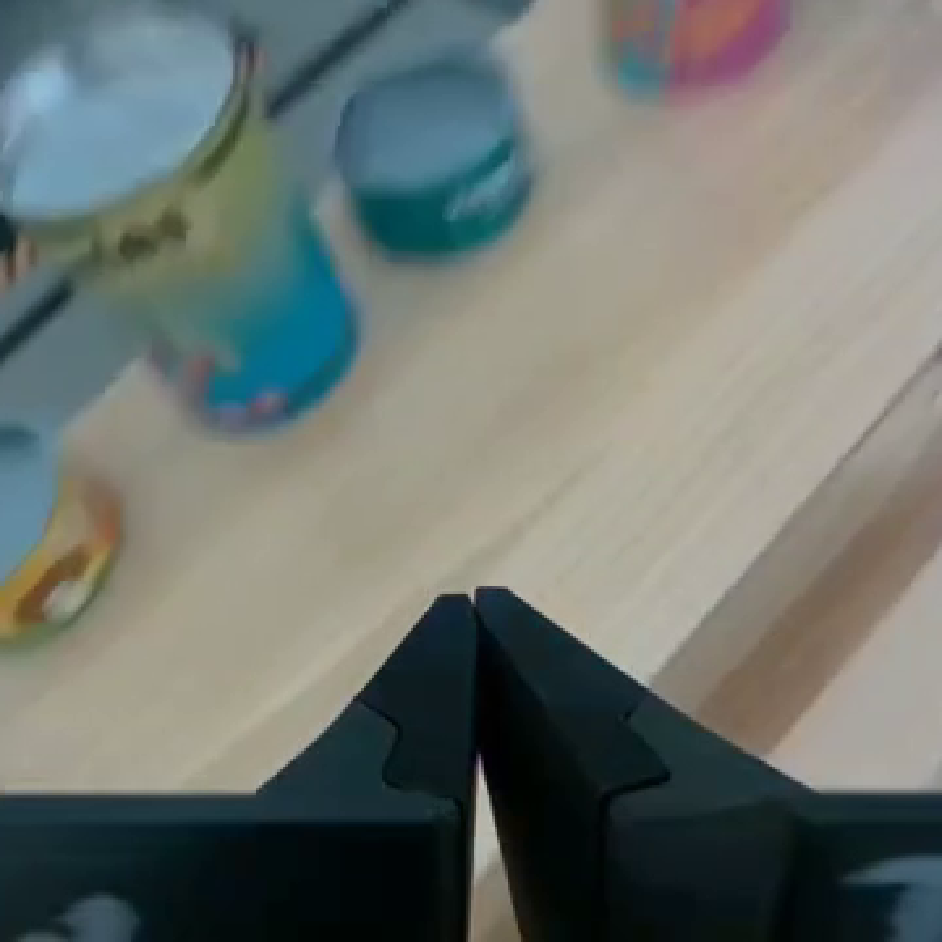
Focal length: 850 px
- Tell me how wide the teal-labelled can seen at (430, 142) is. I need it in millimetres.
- 54mm or so.
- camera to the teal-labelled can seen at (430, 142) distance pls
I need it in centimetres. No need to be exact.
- The depth is 26cm.
